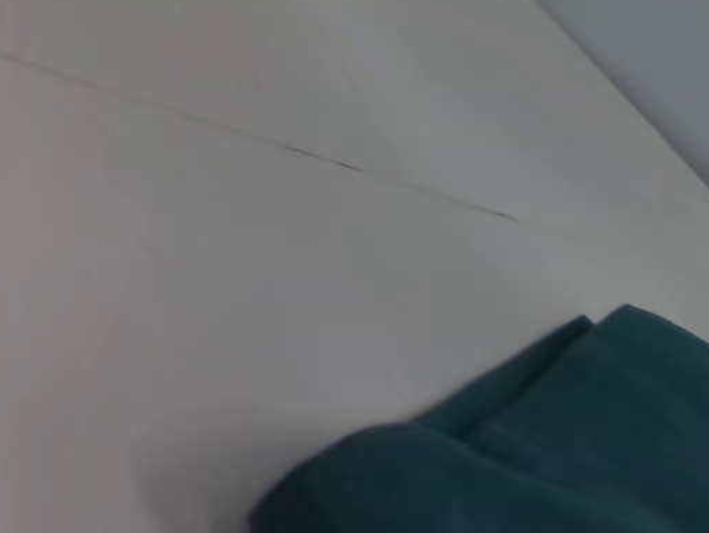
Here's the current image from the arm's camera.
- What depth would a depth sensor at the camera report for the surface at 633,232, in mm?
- 607 mm
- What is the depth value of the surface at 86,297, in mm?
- 232 mm
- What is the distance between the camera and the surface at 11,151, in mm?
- 257 mm
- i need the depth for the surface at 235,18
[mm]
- 447 mm
